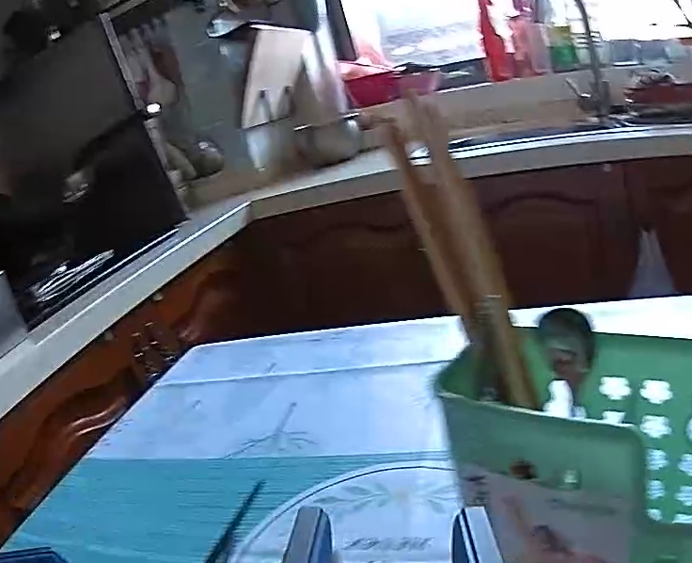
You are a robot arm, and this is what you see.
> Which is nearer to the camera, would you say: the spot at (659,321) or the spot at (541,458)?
spot at (541,458)
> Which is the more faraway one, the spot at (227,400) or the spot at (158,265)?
spot at (158,265)
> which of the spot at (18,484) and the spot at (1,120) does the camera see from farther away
spot at (1,120)
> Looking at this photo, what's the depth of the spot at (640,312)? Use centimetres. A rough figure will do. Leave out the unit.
48
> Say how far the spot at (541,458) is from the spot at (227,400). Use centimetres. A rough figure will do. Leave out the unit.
42
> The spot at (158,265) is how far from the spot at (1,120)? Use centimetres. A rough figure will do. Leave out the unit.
56
